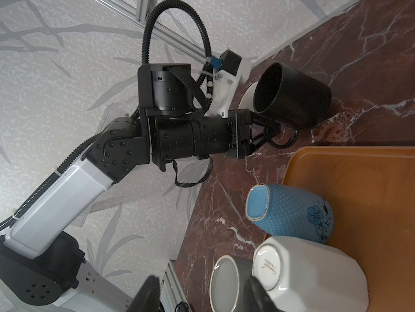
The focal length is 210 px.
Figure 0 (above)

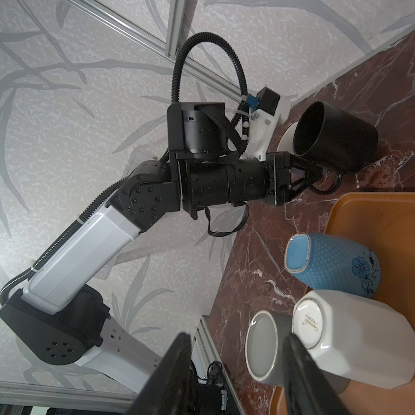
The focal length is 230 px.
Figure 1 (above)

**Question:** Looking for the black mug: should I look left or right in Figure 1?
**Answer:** right

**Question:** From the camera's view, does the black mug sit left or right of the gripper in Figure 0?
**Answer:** right

